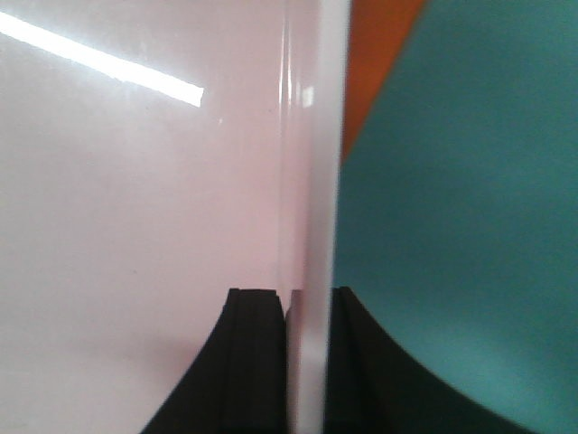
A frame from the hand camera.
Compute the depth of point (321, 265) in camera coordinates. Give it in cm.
9.4 centimetres
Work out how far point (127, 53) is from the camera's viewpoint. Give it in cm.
17.8 centimetres
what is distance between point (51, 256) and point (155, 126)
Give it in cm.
7.0 centimetres
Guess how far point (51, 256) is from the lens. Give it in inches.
7.4 inches
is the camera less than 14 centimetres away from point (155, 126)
no
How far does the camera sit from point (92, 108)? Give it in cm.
18.0 centimetres
